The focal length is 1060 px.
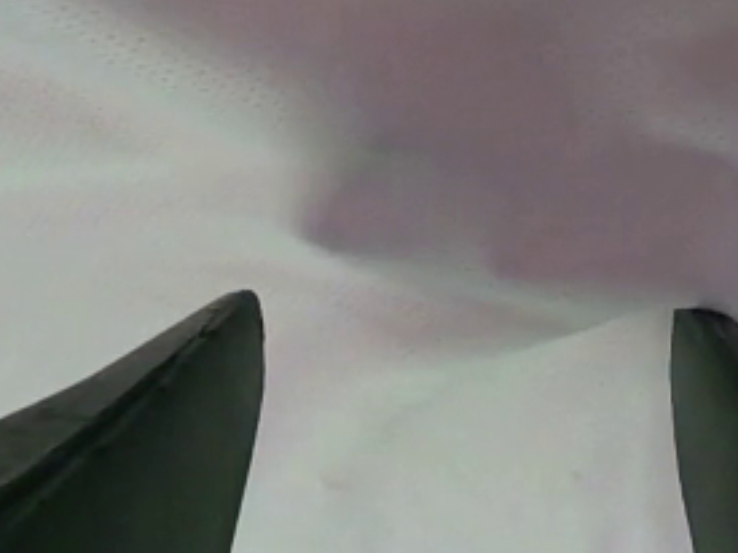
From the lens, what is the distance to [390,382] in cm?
20.9

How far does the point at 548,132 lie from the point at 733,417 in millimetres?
66

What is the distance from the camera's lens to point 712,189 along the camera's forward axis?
0.159 m

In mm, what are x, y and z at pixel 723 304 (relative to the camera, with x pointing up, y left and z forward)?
(-5, -59, 170)

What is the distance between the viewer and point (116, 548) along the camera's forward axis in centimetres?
10.0

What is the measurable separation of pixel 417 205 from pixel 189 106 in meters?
0.040

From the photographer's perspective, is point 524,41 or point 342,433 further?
point 342,433

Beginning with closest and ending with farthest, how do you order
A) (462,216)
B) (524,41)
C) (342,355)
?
(524,41), (462,216), (342,355)

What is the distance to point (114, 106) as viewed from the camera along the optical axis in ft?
0.577

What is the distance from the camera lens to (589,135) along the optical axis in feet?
0.518

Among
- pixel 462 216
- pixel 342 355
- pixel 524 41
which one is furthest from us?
pixel 342 355

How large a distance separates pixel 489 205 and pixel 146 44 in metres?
0.059

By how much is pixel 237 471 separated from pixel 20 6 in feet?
0.262

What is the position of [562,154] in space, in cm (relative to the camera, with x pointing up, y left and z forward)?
(1.9, -3.0, 16.2)

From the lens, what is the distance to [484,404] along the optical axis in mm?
207

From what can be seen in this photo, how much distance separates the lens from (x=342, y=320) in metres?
0.199

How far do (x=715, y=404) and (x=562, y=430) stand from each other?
9.3 centimetres

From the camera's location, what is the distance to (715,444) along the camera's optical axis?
0.370 feet

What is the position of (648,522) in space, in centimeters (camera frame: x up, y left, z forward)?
(-5.0, -5.7, 21.4)

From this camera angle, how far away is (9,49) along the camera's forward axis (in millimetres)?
173

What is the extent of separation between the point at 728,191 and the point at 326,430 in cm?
10.0

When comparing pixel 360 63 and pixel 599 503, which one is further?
pixel 599 503
